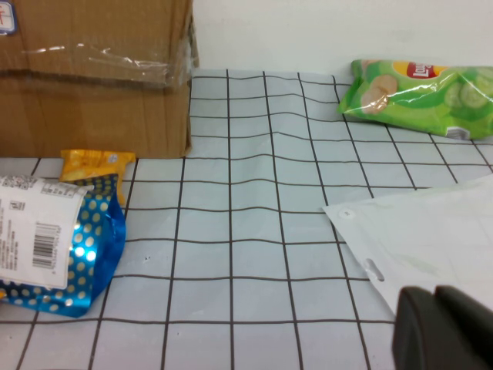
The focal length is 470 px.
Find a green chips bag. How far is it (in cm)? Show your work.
Pixel: (419, 96)
Opposite edges: (415, 129), (419, 63)
Size in pixels = √((419 - 415)² + (129 - 63)²) = 66 px
True size ≈ 7.8 cm
Distance = focal length · true size / size in pixels = 470 · 7.8 / 66 = 55.5 cm
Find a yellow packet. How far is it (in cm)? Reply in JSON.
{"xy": [96, 164], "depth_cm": 44.8}
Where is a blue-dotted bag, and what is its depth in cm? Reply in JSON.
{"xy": [54, 246], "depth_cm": 33.9}
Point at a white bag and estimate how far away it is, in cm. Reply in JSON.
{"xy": [432, 232], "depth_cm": 45.6}
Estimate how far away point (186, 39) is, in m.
0.40
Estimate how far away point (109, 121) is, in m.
0.45
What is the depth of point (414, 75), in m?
0.55
